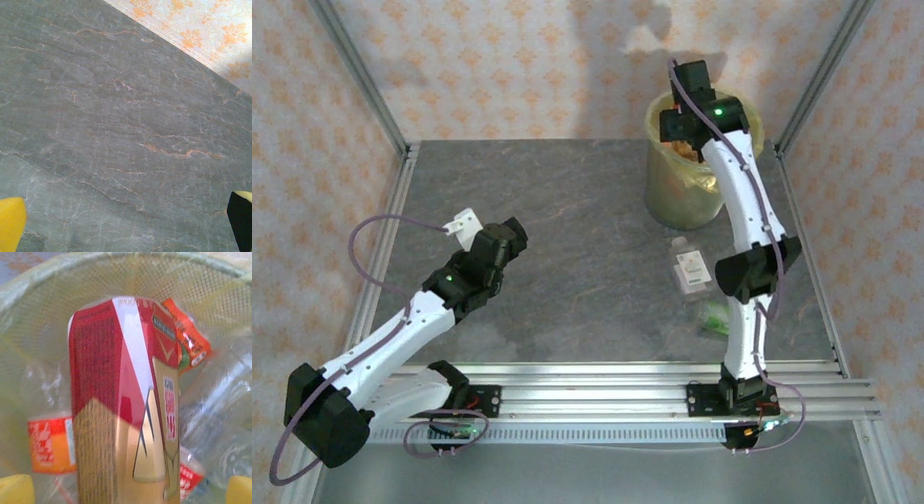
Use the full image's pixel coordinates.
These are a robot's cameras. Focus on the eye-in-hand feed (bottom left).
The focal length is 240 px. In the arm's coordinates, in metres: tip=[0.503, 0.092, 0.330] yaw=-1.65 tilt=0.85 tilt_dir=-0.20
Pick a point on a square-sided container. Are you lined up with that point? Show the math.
Square-sided container: pixel (121, 421)
Where the gripper would land if lowered vertically: (121, 488)
Error right in the image: about -0.001 m
Error up in the image: about 0.034 m
Image right, in the arm's axes = (cos(yaw), sin(yaw)) = (cos(-1.65), sin(-1.65)) = (-0.079, -0.997)
Image up, in the arm's axes = (-sin(yaw), cos(yaw)) = (0.997, -0.079)
Move = error right * image right + error up * image up = -0.001 * (-0.079, -0.997) + 0.034 * (0.997, -0.079) = (0.034, -0.002) m
Goal = tip + move = (0.503, 0.092) + (0.034, -0.002) = (0.537, 0.090) m
Length of the move = sqrt(0.034^2 + (-0.002)^2) = 0.034 m
Lined up (within 0.02 m)? 0.034 >= 0.02, so no
